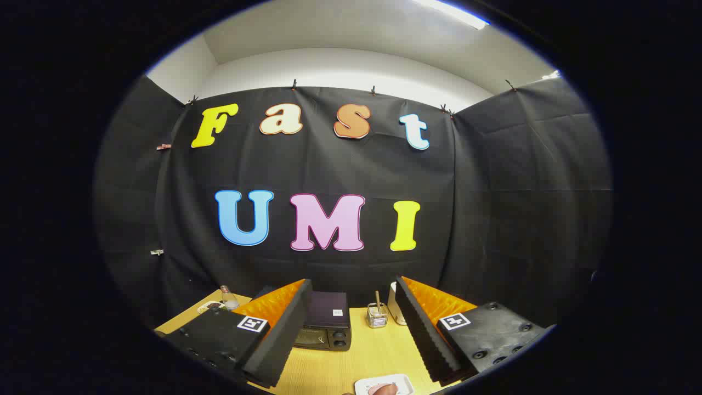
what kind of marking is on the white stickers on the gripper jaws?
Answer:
black square fiducial-style markers
Give me the range from the camera to pixel column 367, row 212. A rough figure will do.
Answer:
90 centimetres
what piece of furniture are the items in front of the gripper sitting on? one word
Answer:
table
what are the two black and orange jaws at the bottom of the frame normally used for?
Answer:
gripping objects
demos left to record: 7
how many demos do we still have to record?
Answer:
7 demos
